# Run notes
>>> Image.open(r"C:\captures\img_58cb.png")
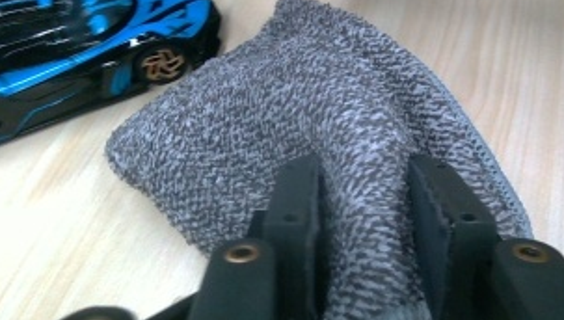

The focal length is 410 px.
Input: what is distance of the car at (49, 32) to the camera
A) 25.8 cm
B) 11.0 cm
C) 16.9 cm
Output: C)
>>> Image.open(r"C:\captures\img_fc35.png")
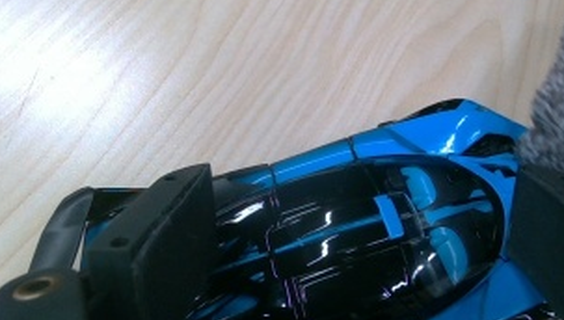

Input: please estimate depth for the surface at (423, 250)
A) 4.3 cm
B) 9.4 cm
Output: B)
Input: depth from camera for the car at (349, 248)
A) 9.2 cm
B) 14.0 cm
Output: A)
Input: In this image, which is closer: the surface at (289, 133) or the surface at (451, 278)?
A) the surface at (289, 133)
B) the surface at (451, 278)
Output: B)
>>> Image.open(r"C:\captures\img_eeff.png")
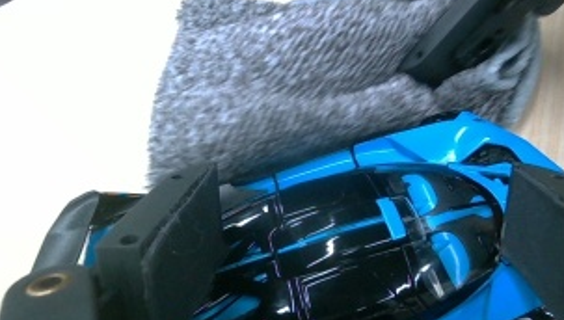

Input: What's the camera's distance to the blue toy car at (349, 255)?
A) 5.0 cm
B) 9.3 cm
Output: B)
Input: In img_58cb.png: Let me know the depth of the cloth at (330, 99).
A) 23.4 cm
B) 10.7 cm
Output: B)
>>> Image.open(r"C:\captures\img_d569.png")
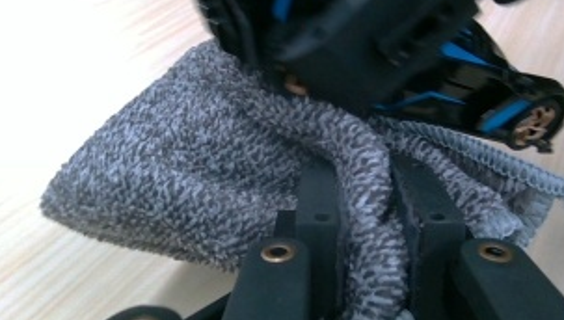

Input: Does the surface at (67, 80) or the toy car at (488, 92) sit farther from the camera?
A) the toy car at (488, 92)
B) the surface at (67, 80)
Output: B)
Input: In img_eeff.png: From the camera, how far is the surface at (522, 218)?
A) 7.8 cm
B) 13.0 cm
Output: A)
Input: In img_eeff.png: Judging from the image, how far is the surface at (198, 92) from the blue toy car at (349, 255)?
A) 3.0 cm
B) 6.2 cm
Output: B)
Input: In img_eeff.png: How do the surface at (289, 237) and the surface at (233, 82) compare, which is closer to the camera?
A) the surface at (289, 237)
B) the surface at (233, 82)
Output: A)
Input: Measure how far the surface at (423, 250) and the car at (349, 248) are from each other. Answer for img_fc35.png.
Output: 1.9 cm.
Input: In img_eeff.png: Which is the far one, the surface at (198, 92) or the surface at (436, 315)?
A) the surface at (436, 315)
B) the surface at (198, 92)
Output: B)
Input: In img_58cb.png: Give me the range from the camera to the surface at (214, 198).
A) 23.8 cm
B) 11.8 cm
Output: B)
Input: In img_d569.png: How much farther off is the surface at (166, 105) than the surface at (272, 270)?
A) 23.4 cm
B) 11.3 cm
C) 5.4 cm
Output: C)
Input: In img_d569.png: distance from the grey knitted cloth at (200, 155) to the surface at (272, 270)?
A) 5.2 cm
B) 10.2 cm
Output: A)
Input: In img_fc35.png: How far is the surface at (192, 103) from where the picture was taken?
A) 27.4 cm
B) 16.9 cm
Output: B)
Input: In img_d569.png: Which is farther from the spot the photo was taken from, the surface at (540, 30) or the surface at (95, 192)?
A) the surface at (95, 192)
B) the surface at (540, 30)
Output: B)
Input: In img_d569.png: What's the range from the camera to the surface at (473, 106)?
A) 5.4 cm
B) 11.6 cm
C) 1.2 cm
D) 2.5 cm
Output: B)
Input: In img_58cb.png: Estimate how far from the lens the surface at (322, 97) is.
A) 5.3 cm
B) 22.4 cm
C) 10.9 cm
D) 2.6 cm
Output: C)
